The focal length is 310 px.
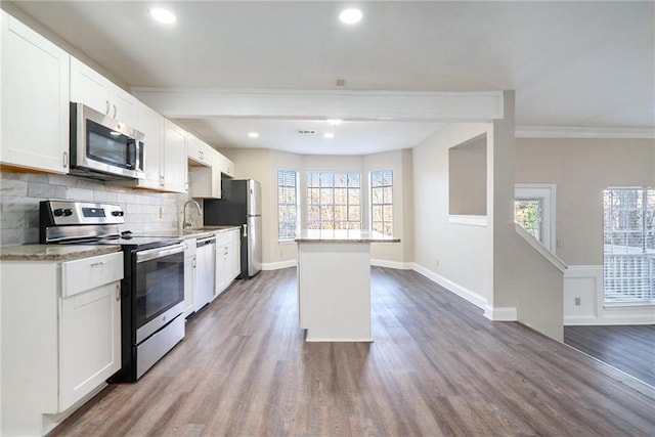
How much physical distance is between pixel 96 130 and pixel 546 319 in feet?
15.5

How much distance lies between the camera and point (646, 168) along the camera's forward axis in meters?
5.06

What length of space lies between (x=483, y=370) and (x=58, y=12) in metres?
3.92

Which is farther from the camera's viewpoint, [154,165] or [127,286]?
[154,165]

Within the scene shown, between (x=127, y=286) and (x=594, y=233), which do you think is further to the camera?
(x=594, y=233)

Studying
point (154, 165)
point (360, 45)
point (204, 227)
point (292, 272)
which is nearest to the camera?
point (360, 45)

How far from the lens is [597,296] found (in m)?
4.94

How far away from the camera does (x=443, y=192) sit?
500cm

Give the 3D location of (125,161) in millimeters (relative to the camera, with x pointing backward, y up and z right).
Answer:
(-2496, 468, -1650)

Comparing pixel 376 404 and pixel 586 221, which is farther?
pixel 586 221

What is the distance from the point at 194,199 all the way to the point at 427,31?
413 centimetres

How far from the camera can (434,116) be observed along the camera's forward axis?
339 cm

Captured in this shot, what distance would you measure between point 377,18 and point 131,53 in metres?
2.06

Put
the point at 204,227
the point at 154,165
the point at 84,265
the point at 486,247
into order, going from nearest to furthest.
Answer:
the point at 84,265 → the point at 154,165 → the point at 486,247 → the point at 204,227

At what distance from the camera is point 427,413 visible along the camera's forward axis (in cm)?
179

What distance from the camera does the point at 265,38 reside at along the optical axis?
2352 millimetres

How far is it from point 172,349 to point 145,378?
1.50 ft

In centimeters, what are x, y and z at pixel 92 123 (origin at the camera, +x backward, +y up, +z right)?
(-212, 66, -163)

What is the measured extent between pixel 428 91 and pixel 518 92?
1082mm

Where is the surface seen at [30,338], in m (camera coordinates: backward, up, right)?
(-1.58, -0.62, -1.54)

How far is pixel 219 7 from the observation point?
2.01 meters

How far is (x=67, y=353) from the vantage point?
1.64 meters

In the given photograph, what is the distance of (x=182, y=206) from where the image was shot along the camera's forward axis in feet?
14.5
